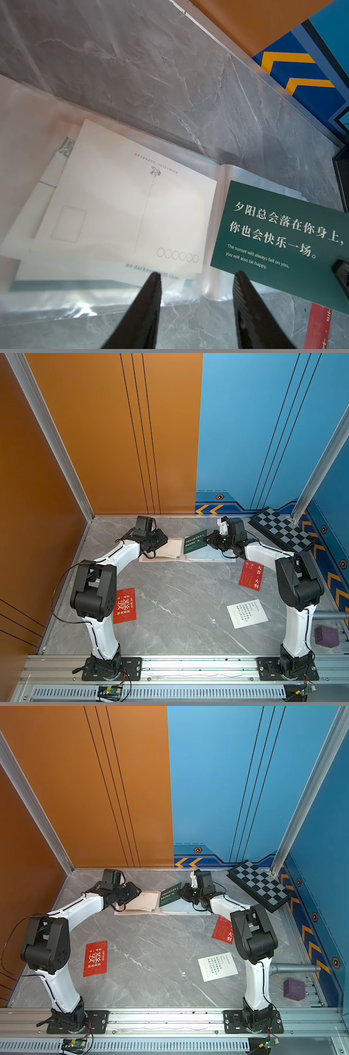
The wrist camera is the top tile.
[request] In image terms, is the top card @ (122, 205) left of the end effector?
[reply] yes
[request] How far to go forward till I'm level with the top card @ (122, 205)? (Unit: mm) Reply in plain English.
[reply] To be level with the top card @ (122, 205), the gripper must still advance 71 mm.
